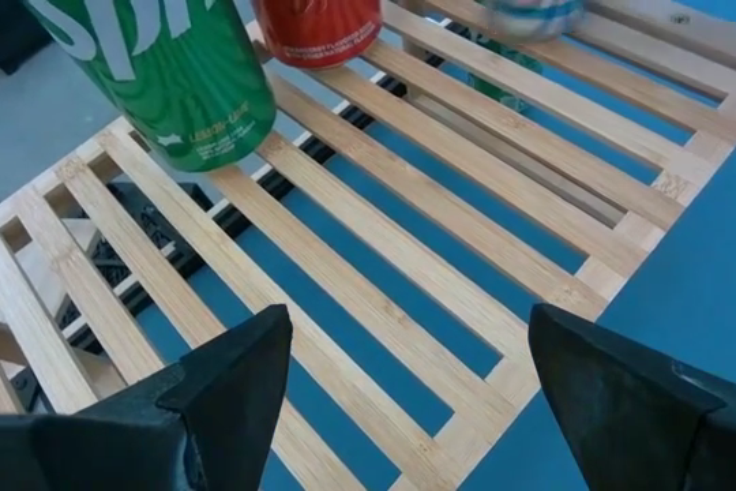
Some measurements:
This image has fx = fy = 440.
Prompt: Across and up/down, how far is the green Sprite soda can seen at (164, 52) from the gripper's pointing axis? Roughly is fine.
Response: 84 millimeters left and 68 millimeters up

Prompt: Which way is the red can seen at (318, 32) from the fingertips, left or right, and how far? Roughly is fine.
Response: 35 millimeters left

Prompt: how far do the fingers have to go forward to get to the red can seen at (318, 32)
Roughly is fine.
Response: 136 millimeters

